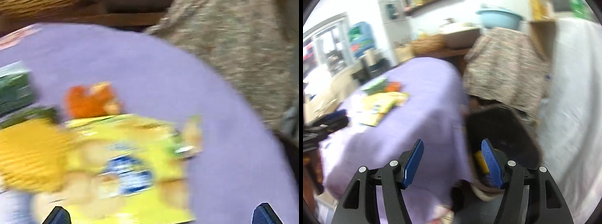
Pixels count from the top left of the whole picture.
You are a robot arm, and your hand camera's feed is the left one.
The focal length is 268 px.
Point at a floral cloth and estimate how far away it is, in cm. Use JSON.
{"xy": [231, 40], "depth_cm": 78.0}
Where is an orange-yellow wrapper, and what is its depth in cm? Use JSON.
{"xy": [21, 158], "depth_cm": 20.3}
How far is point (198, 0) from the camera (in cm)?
70.0
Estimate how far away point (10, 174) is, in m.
0.193
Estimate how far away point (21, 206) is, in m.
0.190
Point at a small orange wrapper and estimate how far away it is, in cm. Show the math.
Pixel: (91, 99)
Edge pixels: (65, 104), (116, 97)
Span in the image = sqrt((116 - 65)^2 + (104 - 97)^2) = 51 px
Physical span ≈ 5.6 cm
Distance = focal length * physical span / span in the image = 268 * 5.6 / 51 = 29.4 cm
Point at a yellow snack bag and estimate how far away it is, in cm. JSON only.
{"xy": [126, 175], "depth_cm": 19.9}
